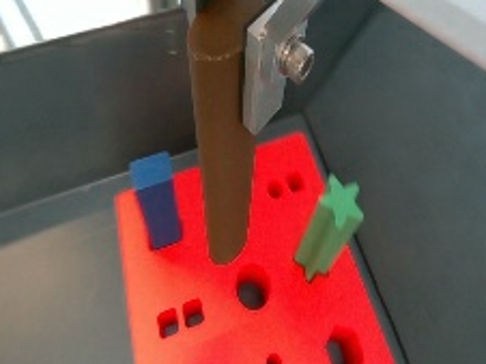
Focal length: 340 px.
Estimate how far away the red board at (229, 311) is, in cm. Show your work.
True span ≈ 22.6 cm
Opposite edges: (134, 344), (355, 270)
Span in the image = √((355 - 134)² + (344 - 270)²) = 233 px
Distance = focal length × true span / span in the image = 340 × 22.6 / 233 = 33.0 cm
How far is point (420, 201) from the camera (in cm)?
36.3
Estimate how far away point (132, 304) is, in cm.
32.7
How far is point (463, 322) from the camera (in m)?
0.323
